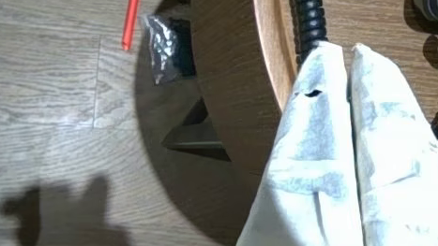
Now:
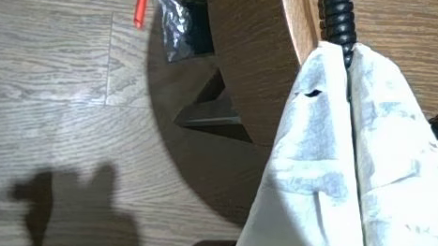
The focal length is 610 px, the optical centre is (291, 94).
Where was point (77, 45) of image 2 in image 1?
[65, 68]
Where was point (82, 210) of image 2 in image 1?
[70, 233]
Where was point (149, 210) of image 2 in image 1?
[137, 232]
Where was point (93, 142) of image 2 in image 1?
[81, 165]
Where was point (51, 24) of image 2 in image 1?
[39, 48]
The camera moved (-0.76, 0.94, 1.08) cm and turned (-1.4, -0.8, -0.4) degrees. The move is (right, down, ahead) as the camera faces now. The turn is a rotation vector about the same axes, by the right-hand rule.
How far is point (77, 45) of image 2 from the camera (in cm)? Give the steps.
Same point in image 1: (65, 68)
Lens distortion: small
Corrected for the turn = (65, 68) rotated by (1.4, 0.8, 0.4) degrees = (75, 52)
Parallax in y = 52 - 45 = 7 px, too small to triangulate
Depth ≈ 85.9 cm
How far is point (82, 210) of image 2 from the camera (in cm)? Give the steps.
Same point in image 1: (70, 233)
Lens distortion: small
Corrected for the turn = (70, 233) rotated by (1.4, 0.8, 0.4) degrees = (80, 215)
Parallax in y = 215 - 210 = 5 px, too small to triangulate
Depth ≈ 85.3 cm
